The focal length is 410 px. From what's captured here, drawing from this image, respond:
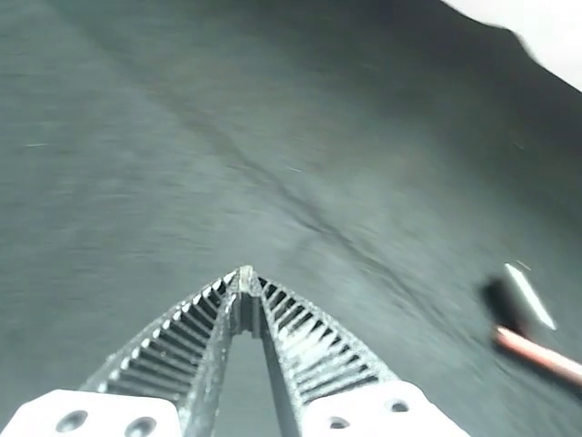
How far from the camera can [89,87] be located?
8.76 inches

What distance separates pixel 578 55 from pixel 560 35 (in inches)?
0.95

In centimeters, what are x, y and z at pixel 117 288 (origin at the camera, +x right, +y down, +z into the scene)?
(-7.0, 3.2, 17.5)

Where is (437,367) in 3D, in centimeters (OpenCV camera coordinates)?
(7.1, 7.1, 19.0)

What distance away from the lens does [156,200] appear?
20.1 centimetres

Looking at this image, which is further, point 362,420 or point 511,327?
point 511,327

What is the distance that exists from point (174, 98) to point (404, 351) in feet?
0.587

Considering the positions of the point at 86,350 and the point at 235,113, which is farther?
the point at 235,113

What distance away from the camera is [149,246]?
188mm

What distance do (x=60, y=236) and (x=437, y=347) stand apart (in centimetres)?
17.8

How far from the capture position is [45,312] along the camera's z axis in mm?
162

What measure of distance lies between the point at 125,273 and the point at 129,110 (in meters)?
0.093

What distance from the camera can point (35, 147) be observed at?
0.649 feet

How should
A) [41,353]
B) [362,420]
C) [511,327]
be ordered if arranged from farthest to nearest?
[511,327] → [41,353] → [362,420]

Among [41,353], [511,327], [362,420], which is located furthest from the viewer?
[511,327]

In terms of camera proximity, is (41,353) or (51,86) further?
(51,86)

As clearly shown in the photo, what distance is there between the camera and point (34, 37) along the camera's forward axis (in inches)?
8.98

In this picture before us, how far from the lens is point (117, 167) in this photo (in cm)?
20.4

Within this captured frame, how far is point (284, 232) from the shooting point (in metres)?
0.207

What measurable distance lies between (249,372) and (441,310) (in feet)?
0.333

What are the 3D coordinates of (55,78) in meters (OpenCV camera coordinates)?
(-0.120, -0.070, 0.219)

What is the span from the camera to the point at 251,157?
228mm

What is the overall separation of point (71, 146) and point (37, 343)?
0.095m
